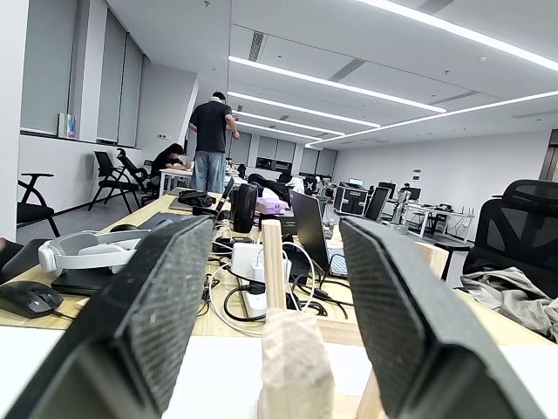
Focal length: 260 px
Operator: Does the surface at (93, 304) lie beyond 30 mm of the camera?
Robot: Yes.
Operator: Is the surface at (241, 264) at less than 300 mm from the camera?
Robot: No.
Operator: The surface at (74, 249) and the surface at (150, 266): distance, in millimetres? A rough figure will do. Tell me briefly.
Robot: It comes to 640 mm.
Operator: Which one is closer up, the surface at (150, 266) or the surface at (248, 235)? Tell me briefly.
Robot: That would be the surface at (150, 266).
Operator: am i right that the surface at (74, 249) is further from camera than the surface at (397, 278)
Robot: Yes.
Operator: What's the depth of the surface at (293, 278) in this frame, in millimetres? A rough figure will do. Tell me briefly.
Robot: About 713 mm from the camera.
